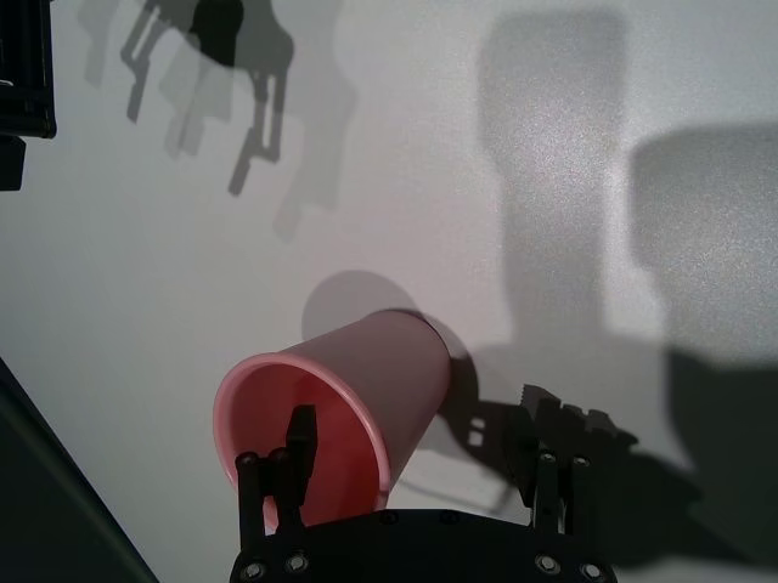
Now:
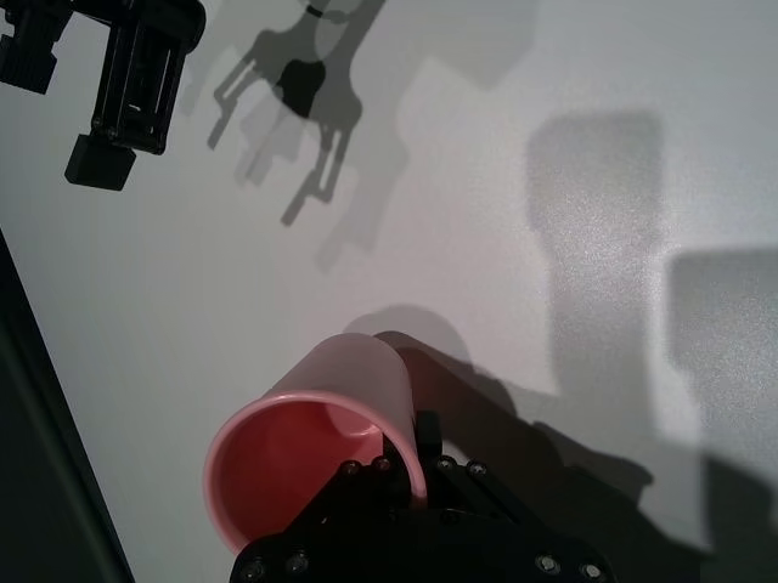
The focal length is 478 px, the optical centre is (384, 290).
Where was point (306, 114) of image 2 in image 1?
[231, 62]
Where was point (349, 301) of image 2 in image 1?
[320, 267]
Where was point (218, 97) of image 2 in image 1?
[126, 59]
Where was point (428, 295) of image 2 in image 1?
[405, 246]
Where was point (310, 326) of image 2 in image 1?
[284, 300]
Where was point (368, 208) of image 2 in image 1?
[322, 160]
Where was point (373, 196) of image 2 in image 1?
[325, 145]
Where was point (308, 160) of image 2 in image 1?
[244, 117]
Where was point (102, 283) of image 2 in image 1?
[51, 292]
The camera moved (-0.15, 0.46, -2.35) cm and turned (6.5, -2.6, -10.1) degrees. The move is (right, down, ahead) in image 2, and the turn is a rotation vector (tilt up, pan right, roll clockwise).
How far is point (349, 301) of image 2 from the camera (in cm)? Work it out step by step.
Match in image 1: (320, 267)
Lens distortion: small
Without the rotation = (320, 267) rotated by (-6.5, 2.6, 10.1) degrees = (342, 312)
Disparity in y = 312 - 301 = 11 px
Pixels from centre = 312 - 290 = 22 px
Depth = (focal length × move down - pixels from centre × move ahead) / disparity = (478 × 0.46 - 22 × (-2.35)) / 11 = (219.88 - (-51.7)) / 11 = 271.58 / 11 = 24.7 cm
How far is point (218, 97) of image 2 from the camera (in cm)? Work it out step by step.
Match in image 1: (126, 59)
Lens distortion: small
Without the rotation = (126, 59) rotated by (-6.5, 2.6, 10.1) degrees = (202, 90)
Disparity in x = 202 - 218 = -16 px
Pixels from centre = 202 - 384 = -182 px
Depth = (focal length × move right - pixels from centre × move ahead) / disparity = (478 × (-0.15) - (-182) × (-2.35)) / (-16) = (-71.7 - 427.7) / (-16) = -499.4 / (-16) = 31.2 cm
